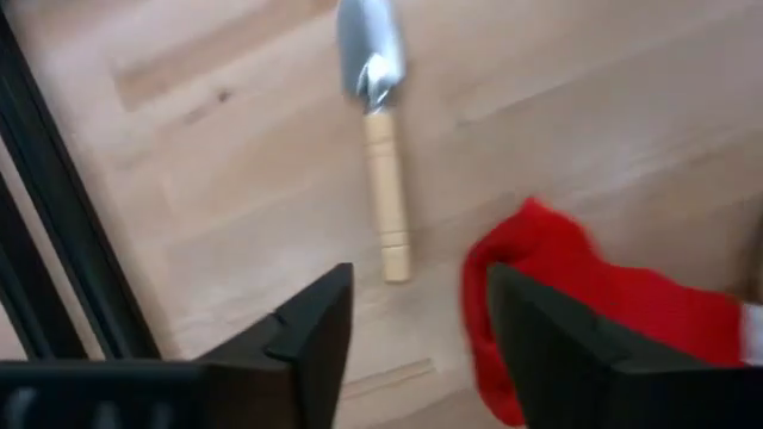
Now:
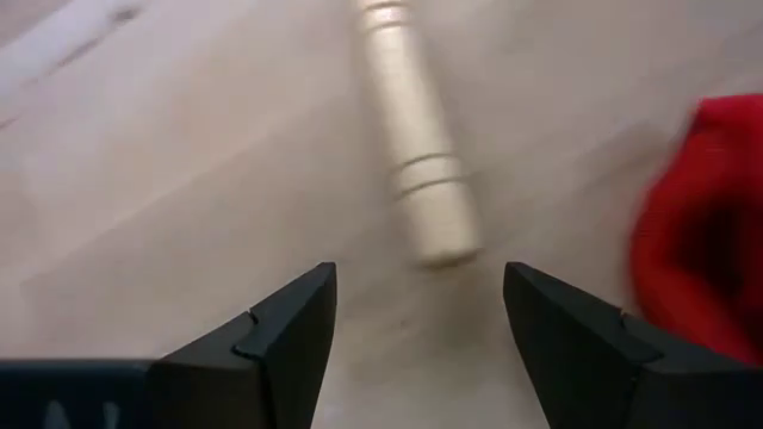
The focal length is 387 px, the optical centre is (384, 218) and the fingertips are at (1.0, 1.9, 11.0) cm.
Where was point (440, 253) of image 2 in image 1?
[393, 280]
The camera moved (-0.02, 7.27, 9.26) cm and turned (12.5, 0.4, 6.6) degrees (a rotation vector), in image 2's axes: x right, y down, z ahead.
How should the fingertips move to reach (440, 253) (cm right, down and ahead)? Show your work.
Same point in image 1: (393, 280)
Lens distortion: small
Without the rotation = (393, 280) rotated by (-12.5, -0.4, -6.6) degrees = (403, 370)
Disparity in y = 370 - 253 = 117 px
Pixels from centre = 370 - 218 = 152 px
Depth = (focal length * move down - pixels from centre * move ahead) / disparity = (387 * 7.27 - 152 * 9.26) / 117 = (2813.49 - 1407.52) / 117 = 1405.97 / 117 = 12.0 cm
Right of the camera = (x - centre x) * depth / focal length = (440 - 384) * 12.0 / 387 = 1.7 cm
Down from the camera = (y - centre y) * depth / focal length = (253 - 218) * 12.0 / 387 = 1.1 cm
Offset = (right, down, depth) - fingertips = (1.7, 1.1, 12.0) - (1.0, 1.9, 11.0) = (0.7, -0.8, 1.0) cm
Between the fingers? maybe
